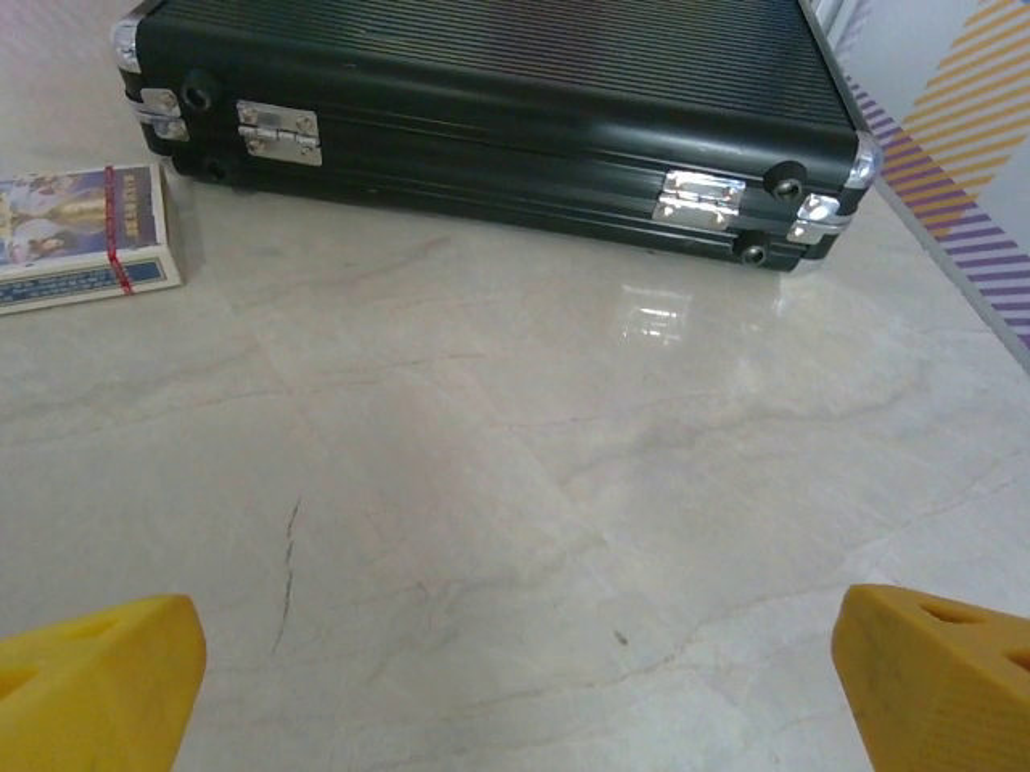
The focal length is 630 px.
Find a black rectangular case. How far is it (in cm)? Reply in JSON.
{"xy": [482, 97], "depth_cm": 23.7}
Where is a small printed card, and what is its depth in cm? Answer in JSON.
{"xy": [81, 242], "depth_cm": 22.5}
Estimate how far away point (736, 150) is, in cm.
24.1
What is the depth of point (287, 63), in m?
0.24
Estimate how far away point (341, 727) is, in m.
0.15
